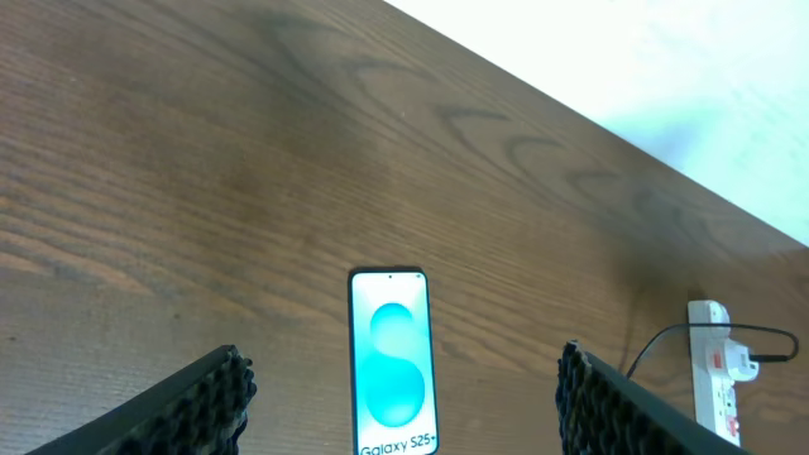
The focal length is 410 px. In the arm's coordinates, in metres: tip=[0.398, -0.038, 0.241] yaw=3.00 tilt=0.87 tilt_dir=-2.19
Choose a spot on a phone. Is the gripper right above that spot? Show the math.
Phone: at (388, 297)
Spot straight below the gripper: (244, 356)
Gap right in the picture: about 0.112 m
Gap up in the picture: about 0.050 m
Picture right, in the arm's axes = (cos(yaw), sin(yaw)) = (cos(3.00), sin(3.00)) = (-0.990, 0.141)
Picture up, in the arm's axes = (-sin(yaw), cos(yaw)) = (-0.141, -0.990)
Move = gap right * picture right + gap up * picture up = 0.112 * (-0.990, 0.141) + 0.050 * (-0.141, -0.990) = (-0.118, -0.034) m
New position = tip + move = (0.398, -0.038) + (-0.118, -0.034) = (0.280, -0.072) m
Distance to move = sqrt((-0.118)^2 + (-0.034)^2) = 0.123 m
Lined up (within 0.02 m)? 0.123 >= 0.02, so no
